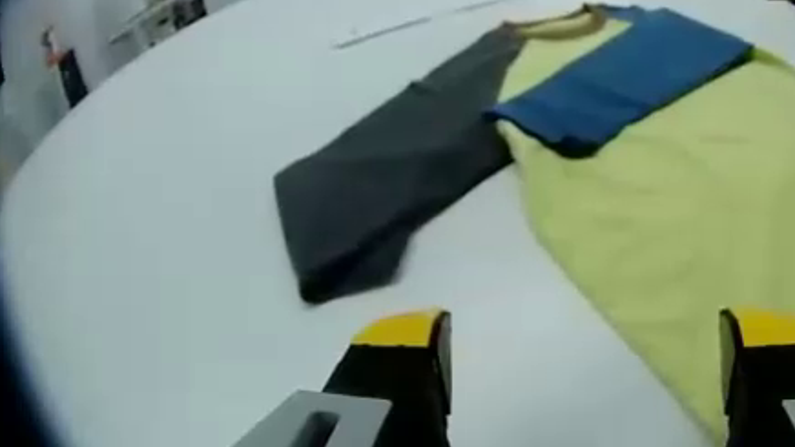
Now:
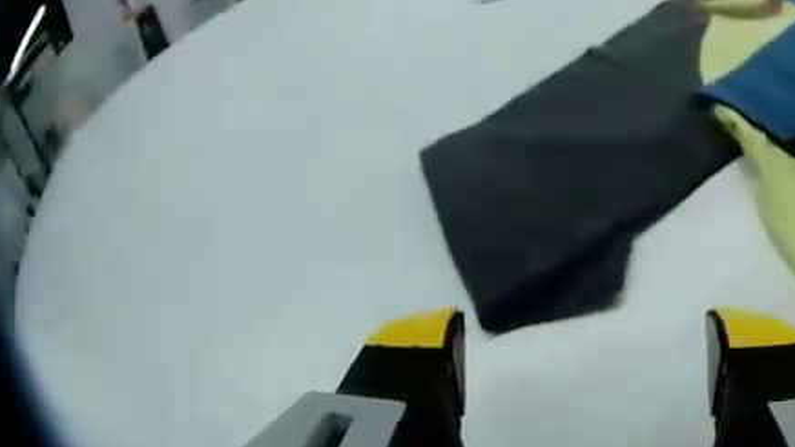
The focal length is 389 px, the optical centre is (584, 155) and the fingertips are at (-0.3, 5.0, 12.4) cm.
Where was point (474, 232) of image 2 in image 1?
[302, 235]
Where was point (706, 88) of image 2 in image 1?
[497, 106]
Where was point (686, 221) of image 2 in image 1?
[459, 216]
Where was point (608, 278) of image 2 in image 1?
[381, 264]
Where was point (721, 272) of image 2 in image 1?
[485, 256]
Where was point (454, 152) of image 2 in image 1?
[298, 174]
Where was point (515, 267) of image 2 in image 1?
[319, 259]
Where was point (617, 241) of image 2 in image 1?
[392, 235]
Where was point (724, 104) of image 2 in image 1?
[505, 119]
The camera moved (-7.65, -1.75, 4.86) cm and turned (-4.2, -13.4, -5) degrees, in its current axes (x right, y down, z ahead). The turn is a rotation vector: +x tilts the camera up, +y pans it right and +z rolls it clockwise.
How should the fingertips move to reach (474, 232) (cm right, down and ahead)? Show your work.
Same point in image 1: (302, 235)
Lens distortion: too large to triangulate
Estimated depth ≈ 19.1 cm
Right of the camera ≈ -5.6 cm
Down from the camera ≈ 4.0 cm
From the fingertips = (right, down, depth) − fingertips = (-5.6, 4.0, 19.1) − (-0.3, 5.0, 12.4) = (-5.3, -1.0, 6.7) cm
Would closing now pinch that exact spot? no
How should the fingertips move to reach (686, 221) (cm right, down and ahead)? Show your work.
Same point in image 1: (459, 216)
Lens distortion: too large to triangulate
Estimated depth ≈ 19.3 cm
Right of the camera ≈ 5.2 cm
Down from the camera ≈ 3.4 cm
From the fingertips = (right, down, depth) − fingertips = (5.2, 3.4, 19.3) − (-0.3, 5.0, 12.4) = (5.5, -1.6, 6.9) cm
Would closing now pinch that exact spot? no
